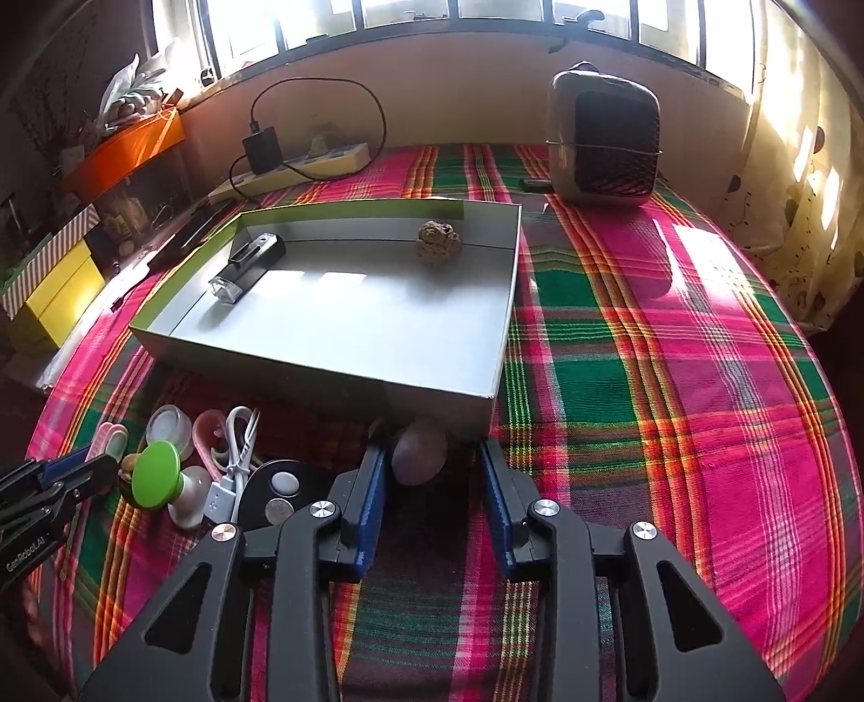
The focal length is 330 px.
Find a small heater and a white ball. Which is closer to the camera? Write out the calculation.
Small heater: at (604, 120), depth: about 19.6 cm
White ball: at (421, 449), depth: about 11.3 cm
Comparison: 11.3 < 19.6
Answer: white ball
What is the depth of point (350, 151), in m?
0.377
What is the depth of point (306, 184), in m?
0.379
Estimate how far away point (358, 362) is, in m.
0.166
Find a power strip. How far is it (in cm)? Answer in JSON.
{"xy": [340, 162], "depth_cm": 36.4}
